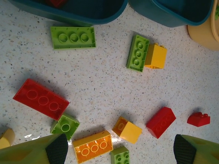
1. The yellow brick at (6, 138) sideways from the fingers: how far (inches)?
Left: 5.6 inches
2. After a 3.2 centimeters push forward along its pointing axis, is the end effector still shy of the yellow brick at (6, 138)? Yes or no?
Yes
